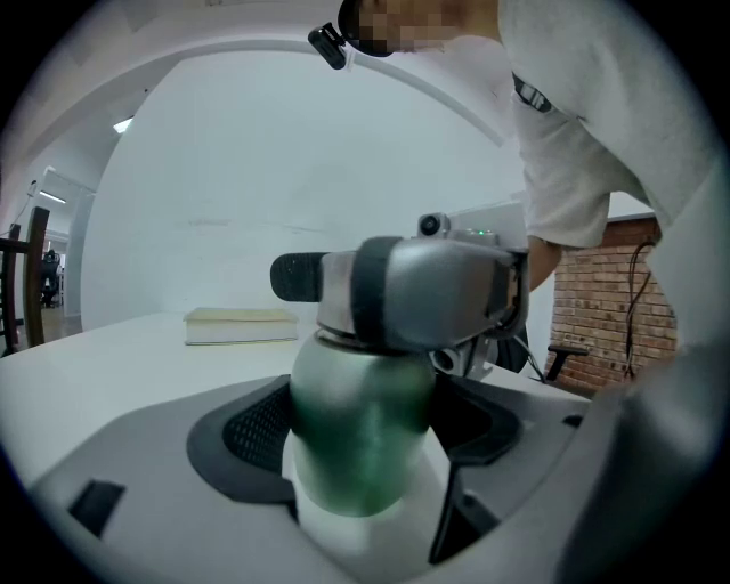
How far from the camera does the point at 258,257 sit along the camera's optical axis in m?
0.460

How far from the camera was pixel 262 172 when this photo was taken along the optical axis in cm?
44.5

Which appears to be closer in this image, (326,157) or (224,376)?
(224,376)

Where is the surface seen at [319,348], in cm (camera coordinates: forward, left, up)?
(7.5, 2.1, -2.5)

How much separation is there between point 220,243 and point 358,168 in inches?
20.97

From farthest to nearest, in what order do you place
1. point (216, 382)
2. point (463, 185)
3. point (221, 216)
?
point (463, 185) > point (221, 216) > point (216, 382)

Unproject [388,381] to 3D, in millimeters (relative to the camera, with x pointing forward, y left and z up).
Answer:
(67, -9, -37)

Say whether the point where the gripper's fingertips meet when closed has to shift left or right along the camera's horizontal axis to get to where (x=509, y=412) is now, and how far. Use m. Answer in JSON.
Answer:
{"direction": "right", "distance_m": 0.044}

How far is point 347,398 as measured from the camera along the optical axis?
6.5cm

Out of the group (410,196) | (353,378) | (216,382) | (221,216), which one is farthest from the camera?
(410,196)

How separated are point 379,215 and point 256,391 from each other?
0.623m

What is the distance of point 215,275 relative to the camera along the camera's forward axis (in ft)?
1.365

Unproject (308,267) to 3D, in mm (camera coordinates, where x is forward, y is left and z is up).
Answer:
(95, 33, 14)

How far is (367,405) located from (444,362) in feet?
0.291

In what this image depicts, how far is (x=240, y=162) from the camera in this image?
414 millimetres

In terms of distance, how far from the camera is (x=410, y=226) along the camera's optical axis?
2.074 feet

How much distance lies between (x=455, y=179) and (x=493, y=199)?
350mm

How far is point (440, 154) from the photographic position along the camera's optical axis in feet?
2.270

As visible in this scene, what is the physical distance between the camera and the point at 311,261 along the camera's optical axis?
95mm

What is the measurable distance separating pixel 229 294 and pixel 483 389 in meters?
0.590

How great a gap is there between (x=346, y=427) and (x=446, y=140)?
119.5cm

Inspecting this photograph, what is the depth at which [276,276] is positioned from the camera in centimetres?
9.2

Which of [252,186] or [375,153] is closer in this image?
[252,186]

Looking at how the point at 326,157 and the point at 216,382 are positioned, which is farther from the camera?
the point at 326,157

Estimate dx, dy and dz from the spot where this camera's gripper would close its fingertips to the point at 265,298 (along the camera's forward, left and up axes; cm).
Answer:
(36.2, 30.8, 3.7)

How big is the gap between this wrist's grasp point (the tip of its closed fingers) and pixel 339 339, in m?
0.051

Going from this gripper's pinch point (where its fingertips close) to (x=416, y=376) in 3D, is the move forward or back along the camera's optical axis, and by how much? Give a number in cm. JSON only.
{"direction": "back", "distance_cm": 3.7}
